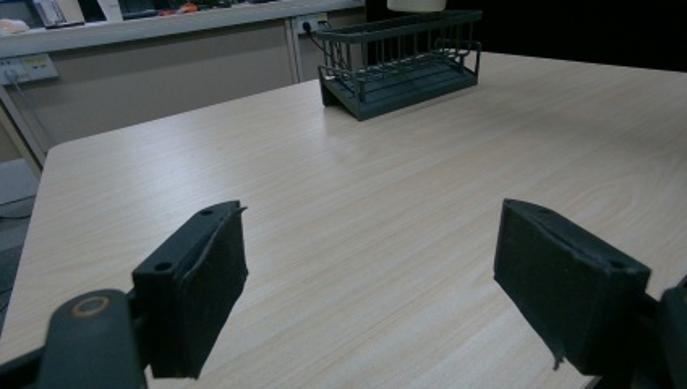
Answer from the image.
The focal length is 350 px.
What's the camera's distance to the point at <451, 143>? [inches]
About 15.0 inches from the camera.
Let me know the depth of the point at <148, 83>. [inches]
It's roughly 59.3 inches from the lens.
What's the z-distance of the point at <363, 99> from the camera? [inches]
I'd estimate 18.4 inches.
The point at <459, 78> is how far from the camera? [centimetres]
The camera is 53.9 centimetres from the point at <459, 78>.
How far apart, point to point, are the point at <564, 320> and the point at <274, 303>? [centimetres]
That's roughly 16.4 centimetres.
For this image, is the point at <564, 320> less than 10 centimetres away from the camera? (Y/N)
Y
